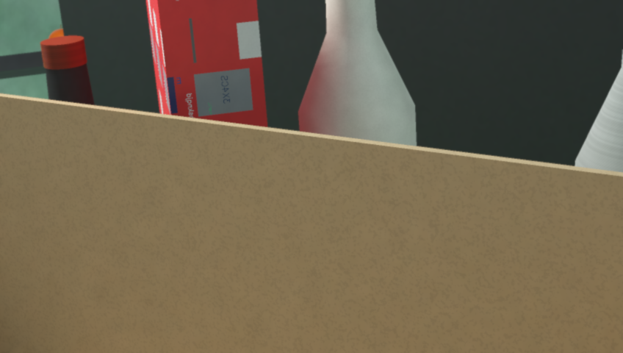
<question>which is nearer, the surface at (x=531, y=29) or the surface at (x=168, y=156)
A. the surface at (x=531, y=29)
B. the surface at (x=168, y=156)</question>
<answer>B</answer>
<question>I want to know how far the surface at (x=480, y=27) is from the camera.
A. 194.0 centimetres
B. 93.7 centimetres</question>
<answer>B</answer>
<question>distance camera the surface at (x=599, y=190)
A. 28.2 centimetres
B. 18.4 centimetres
C. 12.0 centimetres
D. 43.2 centimetres</question>
<answer>D</answer>
<question>Depth check: which is nearer the camera, the surface at (x=353, y=140) or the surface at (x=566, y=12)?
A. the surface at (x=566, y=12)
B. the surface at (x=353, y=140)</question>
<answer>B</answer>
<question>How far is the surface at (x=534, y=290) from me, looking through this camera?
A. 46.5 centimetres
B. 151.0 centimetres
C. 25.8 centimetres
D. 83.8 centimetres</question>
<answer>A</answer>
